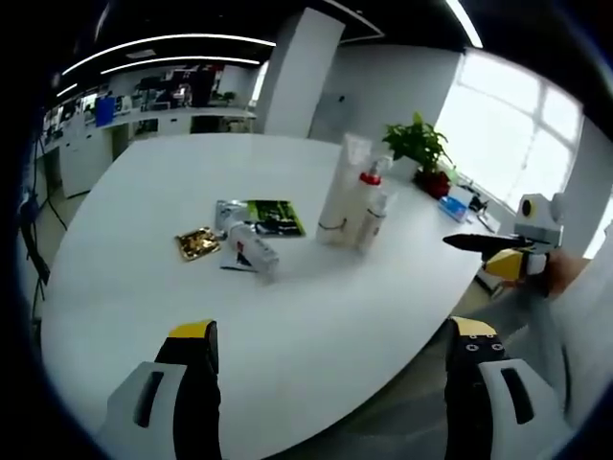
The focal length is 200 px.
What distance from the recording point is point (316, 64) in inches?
80.37

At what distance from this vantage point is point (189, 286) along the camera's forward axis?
20.5 cm

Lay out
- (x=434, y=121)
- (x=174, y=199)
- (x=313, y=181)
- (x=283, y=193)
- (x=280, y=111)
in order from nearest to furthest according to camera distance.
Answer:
1. (x=174, y=199)
2. (x=283, y=193)
3. (x=313, y=181)
4. (x=434, y=121)
5. (x=280, y=111)

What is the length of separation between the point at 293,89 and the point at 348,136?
8.881 ft

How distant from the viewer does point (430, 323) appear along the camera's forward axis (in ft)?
0.866

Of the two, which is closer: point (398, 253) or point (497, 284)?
point (398, 253)

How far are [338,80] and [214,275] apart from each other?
364.0cm

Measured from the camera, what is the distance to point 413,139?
2.960 feet

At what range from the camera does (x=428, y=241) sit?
1.623 ft

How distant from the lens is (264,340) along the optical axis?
0.188 metres

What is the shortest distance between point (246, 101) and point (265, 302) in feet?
14.837

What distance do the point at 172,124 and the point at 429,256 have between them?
240.1cm

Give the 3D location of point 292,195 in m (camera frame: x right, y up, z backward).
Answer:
(-0.080, 0.095, -0.471)

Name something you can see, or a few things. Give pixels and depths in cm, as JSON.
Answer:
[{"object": "white table", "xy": [316, 316], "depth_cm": 23.2}, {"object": "green sachet", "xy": [273, 218], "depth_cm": 37.0}, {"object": "tall white tube", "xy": [342, 191], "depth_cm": 29.9}, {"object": "potted plant", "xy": [420, 149], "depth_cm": 87.3}, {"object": "small white bottle", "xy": [373, 222], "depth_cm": 32.2}, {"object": "red-collared pump bottle", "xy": [368, 196], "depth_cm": 32.3}]

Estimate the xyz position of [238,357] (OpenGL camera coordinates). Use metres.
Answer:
(-0.088, -0.121, -0.162)

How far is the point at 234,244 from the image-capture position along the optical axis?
272mm

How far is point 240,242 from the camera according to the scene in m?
0.258

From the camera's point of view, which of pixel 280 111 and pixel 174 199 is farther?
pixel 280 111
